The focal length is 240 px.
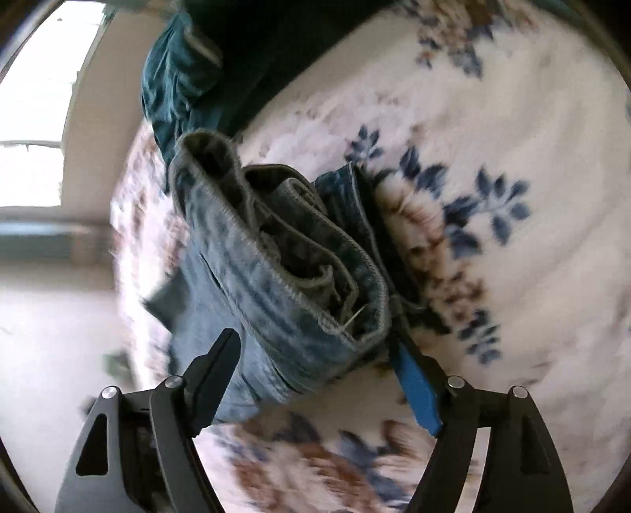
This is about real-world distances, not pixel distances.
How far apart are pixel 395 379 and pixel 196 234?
0.463ft

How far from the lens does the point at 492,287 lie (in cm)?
10.8

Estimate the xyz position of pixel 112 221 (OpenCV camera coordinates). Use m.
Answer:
(-0.995, -0.234, 0.888)

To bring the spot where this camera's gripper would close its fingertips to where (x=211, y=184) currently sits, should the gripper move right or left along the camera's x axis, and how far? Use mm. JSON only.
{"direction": "left", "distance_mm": 37}

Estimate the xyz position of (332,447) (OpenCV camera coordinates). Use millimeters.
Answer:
(16, 149, 163)

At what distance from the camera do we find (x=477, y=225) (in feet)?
0.37

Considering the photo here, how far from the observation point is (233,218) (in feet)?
0.25

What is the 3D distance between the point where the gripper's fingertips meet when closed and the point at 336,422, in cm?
9.3

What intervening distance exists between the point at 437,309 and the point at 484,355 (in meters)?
0.04

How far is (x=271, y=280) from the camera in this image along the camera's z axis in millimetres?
76

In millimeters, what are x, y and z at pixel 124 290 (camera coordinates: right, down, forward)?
(-599, 68, 600)

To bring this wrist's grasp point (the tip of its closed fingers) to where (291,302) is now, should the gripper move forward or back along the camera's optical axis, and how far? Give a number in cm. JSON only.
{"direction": "back", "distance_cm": 5.3}

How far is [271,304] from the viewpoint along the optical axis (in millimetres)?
80

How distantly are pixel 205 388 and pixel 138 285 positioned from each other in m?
0.55

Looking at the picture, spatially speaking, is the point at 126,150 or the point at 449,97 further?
the point at 126,150

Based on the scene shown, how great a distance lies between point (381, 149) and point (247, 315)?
0.442 ft

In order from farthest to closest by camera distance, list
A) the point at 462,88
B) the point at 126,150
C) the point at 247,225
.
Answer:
the point at 126,150
the point at 462,88
the point at 247,225

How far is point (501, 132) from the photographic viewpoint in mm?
99

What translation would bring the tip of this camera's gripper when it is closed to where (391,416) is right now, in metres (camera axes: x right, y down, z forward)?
(0.052, 0.065, 0.009)

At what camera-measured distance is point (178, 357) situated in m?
0.26

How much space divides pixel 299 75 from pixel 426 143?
0.516 feet

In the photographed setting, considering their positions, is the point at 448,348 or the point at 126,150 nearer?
the point at 448,348

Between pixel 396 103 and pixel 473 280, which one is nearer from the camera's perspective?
pixel 473 280

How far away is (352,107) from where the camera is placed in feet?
0.52

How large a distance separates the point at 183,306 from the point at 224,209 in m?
0.21

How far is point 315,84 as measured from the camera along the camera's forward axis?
179 millimetres

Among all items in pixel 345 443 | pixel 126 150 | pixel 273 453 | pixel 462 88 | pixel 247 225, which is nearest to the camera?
pixel 247 225
